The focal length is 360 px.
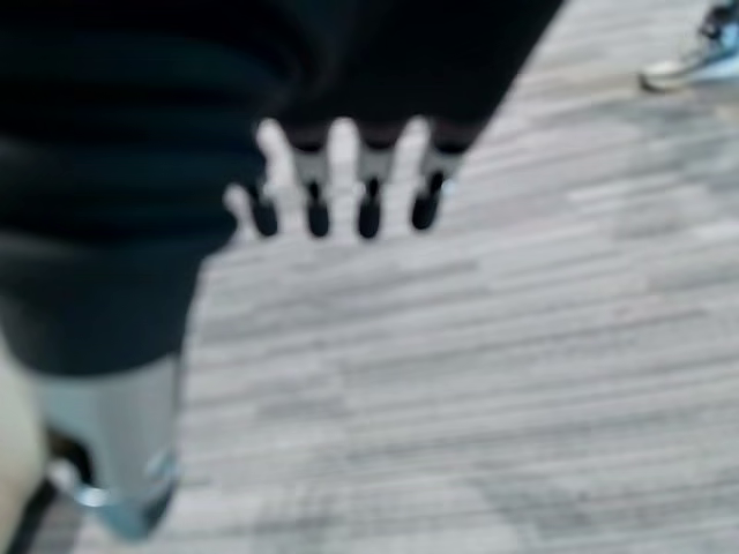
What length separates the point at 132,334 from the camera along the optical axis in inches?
2.73

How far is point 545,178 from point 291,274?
531 mm

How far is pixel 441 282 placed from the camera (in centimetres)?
60.2

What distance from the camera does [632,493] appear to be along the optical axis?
0.34 metres

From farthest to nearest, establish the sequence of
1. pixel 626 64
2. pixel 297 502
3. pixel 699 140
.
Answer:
1. pixel 626 64
2. pixel 699 140
3. pixel 297 502

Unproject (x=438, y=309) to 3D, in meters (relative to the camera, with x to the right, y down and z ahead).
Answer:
(0.134, 0.024, 0.567)

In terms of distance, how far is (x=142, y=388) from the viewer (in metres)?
0.08

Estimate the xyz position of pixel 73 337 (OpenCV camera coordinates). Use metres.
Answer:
(-0.050, 0.008, 0.065)

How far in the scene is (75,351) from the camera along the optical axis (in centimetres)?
6.7

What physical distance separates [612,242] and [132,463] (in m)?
0.66

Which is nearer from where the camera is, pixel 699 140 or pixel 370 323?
pixel 370 323

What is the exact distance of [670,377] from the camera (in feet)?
1.33

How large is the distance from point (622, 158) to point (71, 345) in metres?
0.88

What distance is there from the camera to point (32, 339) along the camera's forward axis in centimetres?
6.5

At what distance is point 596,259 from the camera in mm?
548

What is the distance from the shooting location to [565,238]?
593mm

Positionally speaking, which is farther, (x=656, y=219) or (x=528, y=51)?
(x=656, y=219)

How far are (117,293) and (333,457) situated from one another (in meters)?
0.44

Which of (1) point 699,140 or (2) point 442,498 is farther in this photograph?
(1) point 699,140

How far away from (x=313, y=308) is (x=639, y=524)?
49.0 cm

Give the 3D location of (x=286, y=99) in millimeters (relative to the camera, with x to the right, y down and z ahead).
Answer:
(-11, -32, 61)

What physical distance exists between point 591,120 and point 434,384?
722mm

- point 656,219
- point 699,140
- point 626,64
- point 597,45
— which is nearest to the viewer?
point 656,219
